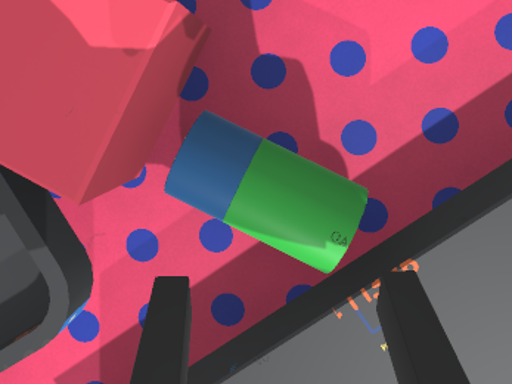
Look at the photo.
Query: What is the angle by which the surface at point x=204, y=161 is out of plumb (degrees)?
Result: 82
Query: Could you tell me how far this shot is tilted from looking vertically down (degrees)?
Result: 10
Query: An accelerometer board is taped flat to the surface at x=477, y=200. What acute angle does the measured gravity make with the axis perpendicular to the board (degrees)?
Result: 90
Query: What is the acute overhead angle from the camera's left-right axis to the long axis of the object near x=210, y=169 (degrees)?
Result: 26
